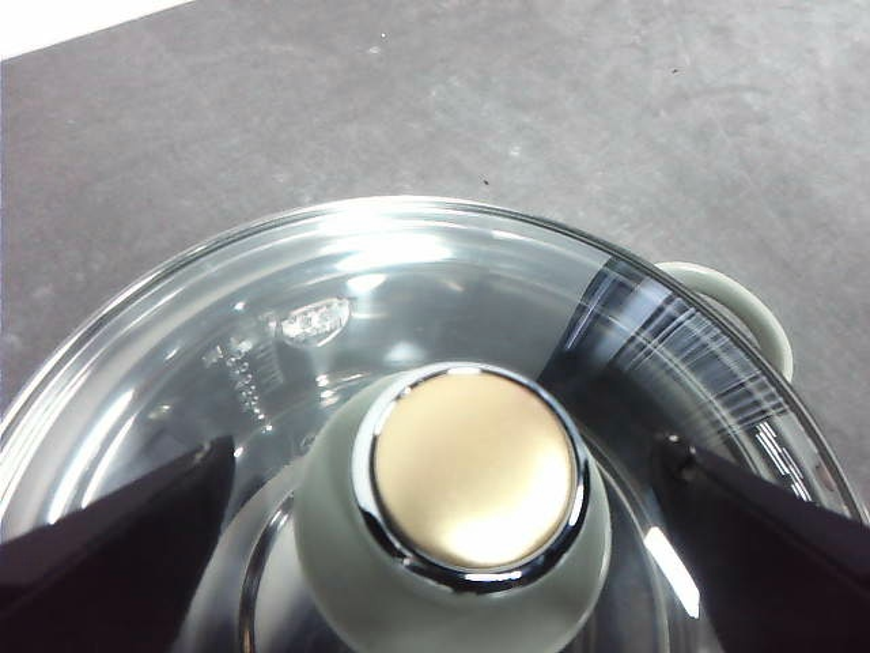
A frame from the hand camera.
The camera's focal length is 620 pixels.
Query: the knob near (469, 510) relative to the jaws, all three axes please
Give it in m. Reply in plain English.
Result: Move the gripper 0.005 m right, 0.003 m down and 0.015 m back.
